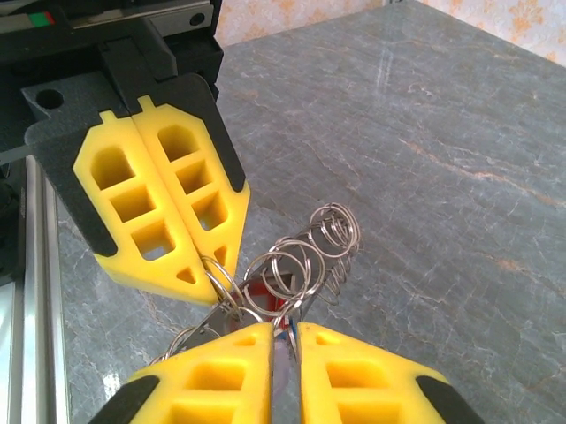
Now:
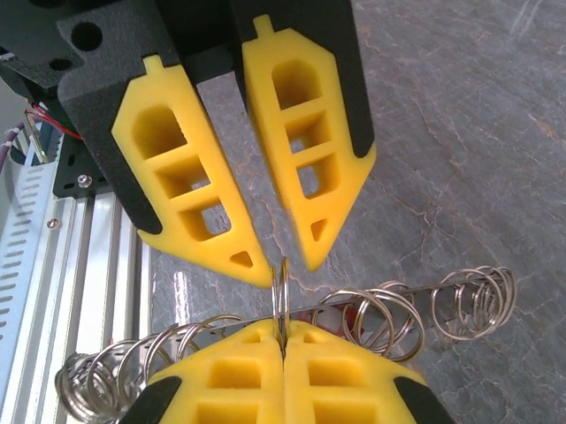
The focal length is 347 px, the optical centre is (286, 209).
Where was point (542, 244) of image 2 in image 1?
[436, 239]
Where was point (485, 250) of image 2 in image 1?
[393, 255]
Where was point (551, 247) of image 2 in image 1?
[443, 240]
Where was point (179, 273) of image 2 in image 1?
[100, 351]
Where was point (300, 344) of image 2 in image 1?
on the gripper
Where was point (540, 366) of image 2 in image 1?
[461, 344]
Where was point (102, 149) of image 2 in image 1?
moved
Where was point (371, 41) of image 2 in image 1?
[260, 100]
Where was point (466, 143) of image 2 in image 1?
[356, 170]
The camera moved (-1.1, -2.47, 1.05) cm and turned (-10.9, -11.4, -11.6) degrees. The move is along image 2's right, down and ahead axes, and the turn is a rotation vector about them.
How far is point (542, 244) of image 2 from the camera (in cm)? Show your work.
In image 1: (436, 239)
Lens distortion: small
With the camera's turn undone = (436, 239) rotated by (10.9, 11.4, 11.6) degrees = (521, 213)
Parallax in y = 213 - 244 = -31 px
Pixels from centre = 213 - 209 = 4 px
Depth = (focal length * move down - pixels from centre * move ahead) / parallax = (347 * (-2.47) - 4 * 1.05) / (-31) = (-857.09 - 4.2) / (-31) = -861.29 / (-31) = 27.8 cm
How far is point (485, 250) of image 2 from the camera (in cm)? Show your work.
In image 1: (393, 255)
Lens distortion: small
With the camera's turn undone = (393, 255) rotated by (10.9, 11.4, 11.6) degrees = (466, 219)
Parallax in y = 219 - 250 = -31 px
Pixels from centre = 219 - 209 = 10 px
Depth = (focal length * move down - pixels from centre * move ahead) / parallax = (347 * (-2.47) - 10 * 1.05) / (-31) = (-857.09 - 10.5) / (-31) = -867.59 / (-31) = 28.0 cm
